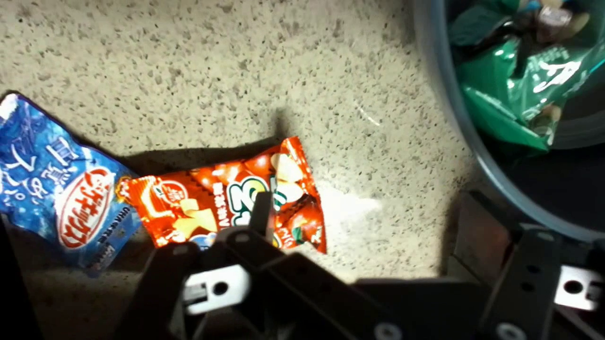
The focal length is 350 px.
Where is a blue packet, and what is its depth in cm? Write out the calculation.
Position in the image: (62, 197)
Edges: (24, 228), (82, 146)
Size in pixels = sqrt((82 - 24)**2 + (228 - 146)**2) = 100 px
Real size ~ 7.4 cm
Depth = focal length * real size / size in pixels = 350 * 7.4 / 100 = 25.9 cm
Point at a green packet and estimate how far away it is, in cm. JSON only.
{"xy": [515, 83], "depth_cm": 18.1}
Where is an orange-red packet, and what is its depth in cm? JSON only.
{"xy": [194, 202], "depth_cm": 25.0}
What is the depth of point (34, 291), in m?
0.278
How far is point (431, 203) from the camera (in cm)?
31.2
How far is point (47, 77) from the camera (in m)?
0.235
